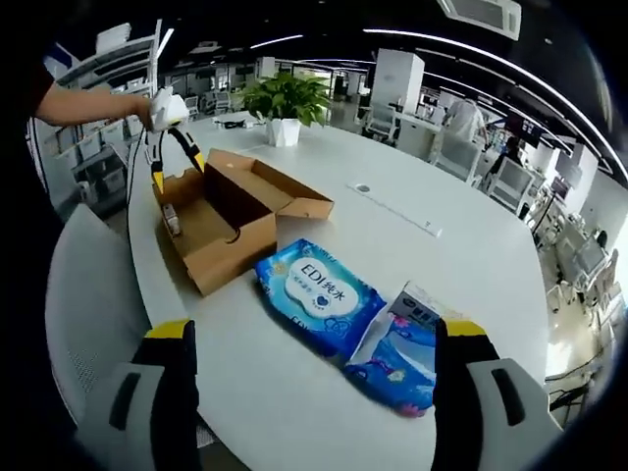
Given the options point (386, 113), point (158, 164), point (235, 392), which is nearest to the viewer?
point (235, 392)

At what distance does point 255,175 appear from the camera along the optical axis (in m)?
0.562

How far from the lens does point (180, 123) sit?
0.962ft

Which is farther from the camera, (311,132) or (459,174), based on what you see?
(459,174)

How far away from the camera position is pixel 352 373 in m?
0.206

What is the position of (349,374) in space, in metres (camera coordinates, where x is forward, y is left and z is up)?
(0.218, -0.045, -0.183)

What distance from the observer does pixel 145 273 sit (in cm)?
29.1

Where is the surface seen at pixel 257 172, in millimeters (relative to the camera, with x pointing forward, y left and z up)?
(558, 164, 171)

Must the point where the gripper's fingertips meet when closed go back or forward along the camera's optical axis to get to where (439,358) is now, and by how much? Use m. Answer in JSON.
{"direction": "back", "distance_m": 0.057}

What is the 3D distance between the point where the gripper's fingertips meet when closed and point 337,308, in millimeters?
138

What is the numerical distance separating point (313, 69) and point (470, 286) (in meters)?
7.230

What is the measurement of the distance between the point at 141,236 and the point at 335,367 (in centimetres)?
47.8

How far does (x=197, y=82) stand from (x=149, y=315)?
22.964 ft

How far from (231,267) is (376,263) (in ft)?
0.835

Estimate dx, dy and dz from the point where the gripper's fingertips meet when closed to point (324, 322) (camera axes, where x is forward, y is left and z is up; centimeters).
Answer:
(11.5, 0.0, -5.8)

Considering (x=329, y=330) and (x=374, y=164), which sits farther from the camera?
(x=374, y=164)

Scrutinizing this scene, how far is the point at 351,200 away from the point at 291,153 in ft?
1.232

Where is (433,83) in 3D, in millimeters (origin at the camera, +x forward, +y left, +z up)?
(4494, -3742, 4698)

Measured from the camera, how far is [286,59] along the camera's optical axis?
4844 mm

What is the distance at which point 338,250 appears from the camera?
389 mm

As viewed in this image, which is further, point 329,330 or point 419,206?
point 419,206

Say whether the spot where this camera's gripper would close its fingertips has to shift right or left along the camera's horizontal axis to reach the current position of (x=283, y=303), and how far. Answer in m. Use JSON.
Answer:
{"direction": "left", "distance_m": 0.053}

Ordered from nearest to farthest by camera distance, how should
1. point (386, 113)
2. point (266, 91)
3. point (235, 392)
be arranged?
point (235, 392)
point (266, 91)
point (386, 113)

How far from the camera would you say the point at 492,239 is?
46.5 cm

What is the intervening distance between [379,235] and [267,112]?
63.8cm

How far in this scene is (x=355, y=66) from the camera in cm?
473.7

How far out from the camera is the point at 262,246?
0.326m
